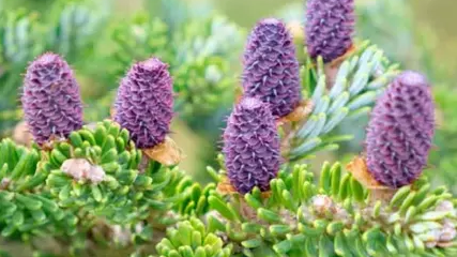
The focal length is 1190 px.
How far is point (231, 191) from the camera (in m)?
0.539
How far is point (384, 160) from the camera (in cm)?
50.5
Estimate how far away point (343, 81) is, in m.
0.559
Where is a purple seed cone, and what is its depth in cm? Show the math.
Location: (400, 131)
Edge pixels: (389, 186), (413, 72)
Size in the image = sqrt((413 - 389)**2 + (186 - 72)**2) = 116 px
Actual size ~ 4.9 cm
Distance = focal length * actual size / size in the image = 1190 * 4.9 / 116 = 50.3 cm
